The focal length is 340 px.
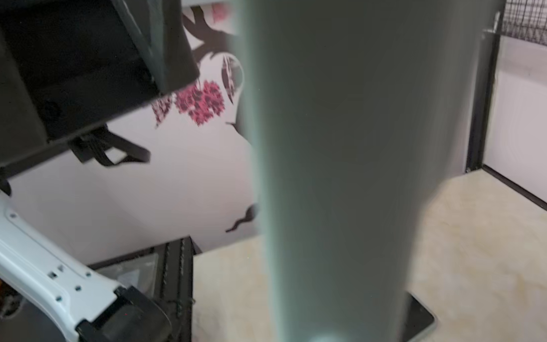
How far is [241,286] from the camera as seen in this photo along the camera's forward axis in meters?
0.615

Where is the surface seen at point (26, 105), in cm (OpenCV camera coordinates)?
(-8.5, -2.1, 13.8)

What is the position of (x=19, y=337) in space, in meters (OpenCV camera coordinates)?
(-0.394, 0.251, 0.618)

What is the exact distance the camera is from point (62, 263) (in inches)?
15.98

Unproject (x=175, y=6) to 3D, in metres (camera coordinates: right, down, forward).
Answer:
(-0.039, -0.064, 0.151)

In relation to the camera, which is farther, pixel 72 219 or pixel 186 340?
pixel 72 219

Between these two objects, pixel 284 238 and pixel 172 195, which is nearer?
pixel 284 238

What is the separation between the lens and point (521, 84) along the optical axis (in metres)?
0.652

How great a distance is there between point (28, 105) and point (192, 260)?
606 mm

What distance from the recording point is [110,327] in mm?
399

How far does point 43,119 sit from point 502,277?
612 millimetres

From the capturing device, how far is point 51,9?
14.9 cm

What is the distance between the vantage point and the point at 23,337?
0.617 m

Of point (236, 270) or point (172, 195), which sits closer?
point (236, 270)

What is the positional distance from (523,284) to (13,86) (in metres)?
0.631

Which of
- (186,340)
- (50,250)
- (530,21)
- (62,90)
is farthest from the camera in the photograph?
(530,21)

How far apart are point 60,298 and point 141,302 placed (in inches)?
2.96

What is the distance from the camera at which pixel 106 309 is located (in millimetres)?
408

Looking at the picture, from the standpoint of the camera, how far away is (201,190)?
2.429 ft

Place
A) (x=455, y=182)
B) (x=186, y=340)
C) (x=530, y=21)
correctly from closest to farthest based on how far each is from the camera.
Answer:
(x=186, y=340), (x=530, y=21), (x=455, y=182)

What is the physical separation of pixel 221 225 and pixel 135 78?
0.631 m

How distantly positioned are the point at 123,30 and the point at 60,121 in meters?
0.046

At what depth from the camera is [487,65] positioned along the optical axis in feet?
2.330
